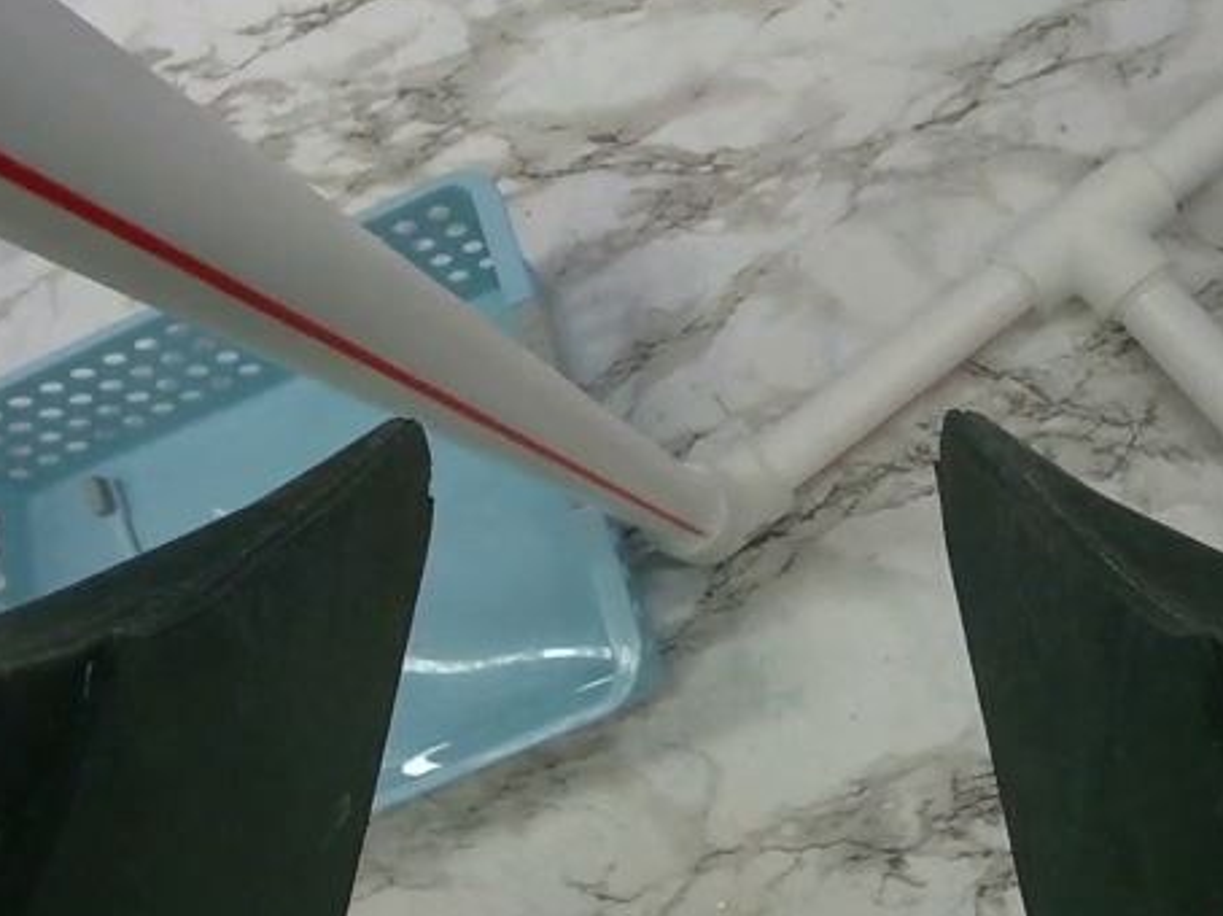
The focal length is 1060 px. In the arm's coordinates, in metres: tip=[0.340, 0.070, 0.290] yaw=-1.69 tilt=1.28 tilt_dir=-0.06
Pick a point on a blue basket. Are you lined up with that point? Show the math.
Blue basket: at (157, 427)
Where the gripper would land, going straight down: (876, 635)
Offset right in the picture ≈ -0.320 m
Offset up in the picture ≈ 0.101 m
Picture right, in the arm's axes = (cos(yaw), sin(yaw)) = (cos(-1.69), sin(-1.69)) = (-0.119, -0.993)
Picture up, in the arm's axes = (-sin(yaw), cos(yaw)) = (0.993, -0.119)
Move = offset right × picture right + offset up × picture up = -0.320 × (-0.119, -0.993) + 0.101 × (0.993, -0.119) = (0.138, 0.306) m
Target = tip + move = (0.340, 0.070) + (0.138, 0.306) = (0.478, 0.376) m
Length of the move = √(0.138² + 0.306²) = 0.336 m
Lined up (within 0.02 m)? 0.336 ≥ 0.02, so no
